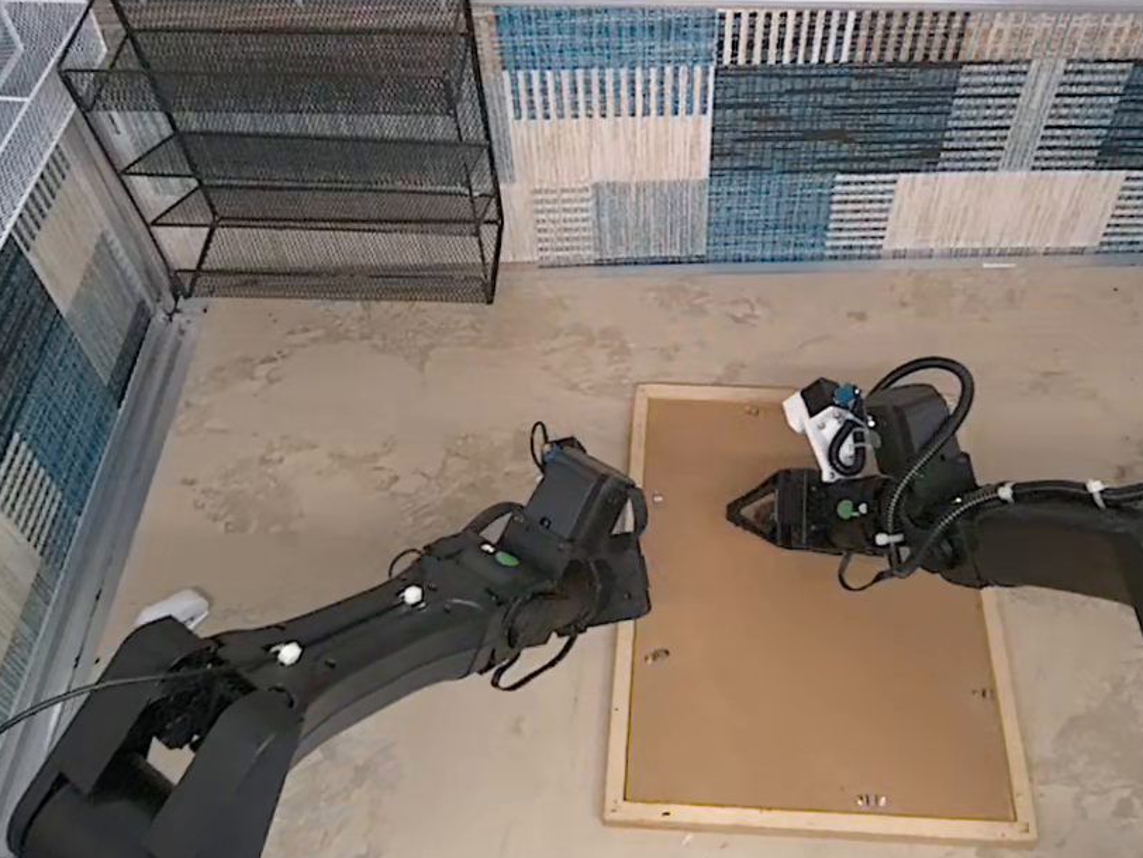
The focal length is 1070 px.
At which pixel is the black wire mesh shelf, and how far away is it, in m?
(273, 140), 1.125 m
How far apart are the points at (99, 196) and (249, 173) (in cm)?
15.3
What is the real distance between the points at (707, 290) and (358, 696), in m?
0.76
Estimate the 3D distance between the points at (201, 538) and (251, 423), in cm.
13.7
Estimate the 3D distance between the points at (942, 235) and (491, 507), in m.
0.74
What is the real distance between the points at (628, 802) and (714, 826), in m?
0.07
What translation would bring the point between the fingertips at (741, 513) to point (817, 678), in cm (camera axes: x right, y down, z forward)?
5.8, 13.0, -6.9
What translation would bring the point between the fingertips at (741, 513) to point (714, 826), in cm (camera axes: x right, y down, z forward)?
-3.4, 22.9, -13.1
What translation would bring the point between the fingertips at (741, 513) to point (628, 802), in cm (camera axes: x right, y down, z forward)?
-10.1, 21.0, -13.2
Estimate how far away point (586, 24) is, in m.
1.03
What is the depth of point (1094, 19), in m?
1.05
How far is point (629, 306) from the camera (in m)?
1.21
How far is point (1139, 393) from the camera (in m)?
1.13
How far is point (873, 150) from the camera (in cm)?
115.7
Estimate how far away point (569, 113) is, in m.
1.12
